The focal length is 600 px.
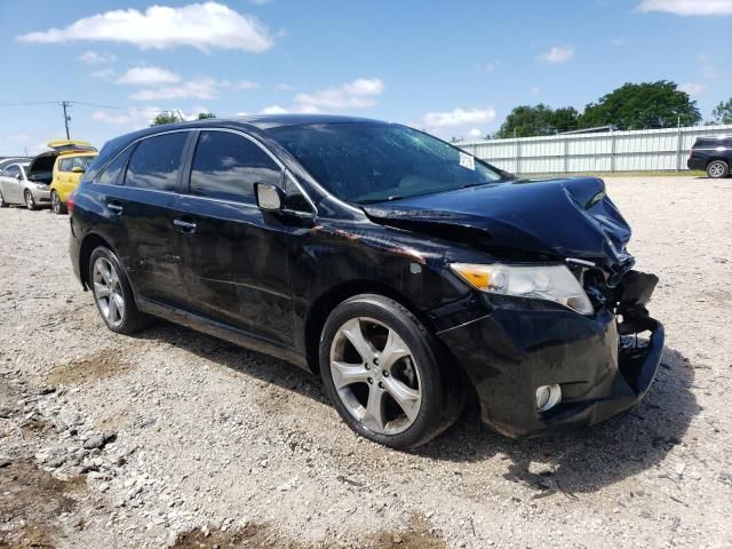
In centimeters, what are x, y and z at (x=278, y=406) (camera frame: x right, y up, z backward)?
(-52, -79, -359)

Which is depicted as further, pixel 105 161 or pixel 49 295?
pixel 49 295

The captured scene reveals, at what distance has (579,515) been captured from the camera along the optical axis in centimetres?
246

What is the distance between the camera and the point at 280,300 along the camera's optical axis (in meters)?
3.35

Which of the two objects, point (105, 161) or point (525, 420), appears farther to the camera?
point (105, 161)

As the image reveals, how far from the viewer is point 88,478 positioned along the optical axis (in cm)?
296

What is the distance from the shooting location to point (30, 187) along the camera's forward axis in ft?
58.9

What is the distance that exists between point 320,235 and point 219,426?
126cm

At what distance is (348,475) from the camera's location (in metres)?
2.85

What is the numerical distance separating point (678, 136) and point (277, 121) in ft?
98.7

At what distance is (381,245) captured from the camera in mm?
2828

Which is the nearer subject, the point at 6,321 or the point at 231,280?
the point at 231,280

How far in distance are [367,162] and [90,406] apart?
2283 mm

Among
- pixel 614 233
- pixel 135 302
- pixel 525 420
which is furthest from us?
pixel 135 302

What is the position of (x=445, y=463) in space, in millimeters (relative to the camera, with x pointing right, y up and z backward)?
(383, -912, -2896)

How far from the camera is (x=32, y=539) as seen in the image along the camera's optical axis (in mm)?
2502

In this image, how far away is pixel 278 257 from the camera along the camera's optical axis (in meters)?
3.30

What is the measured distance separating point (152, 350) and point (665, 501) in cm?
363

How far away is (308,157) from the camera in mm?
3424

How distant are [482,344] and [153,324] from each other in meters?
3.42

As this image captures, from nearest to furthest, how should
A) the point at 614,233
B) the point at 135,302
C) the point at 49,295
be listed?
the point at 614,233, the point at 135,302, the point at 49,295

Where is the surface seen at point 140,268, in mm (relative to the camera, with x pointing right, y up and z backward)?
(-1683, 47, -4477)

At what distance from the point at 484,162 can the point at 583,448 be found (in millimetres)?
2150
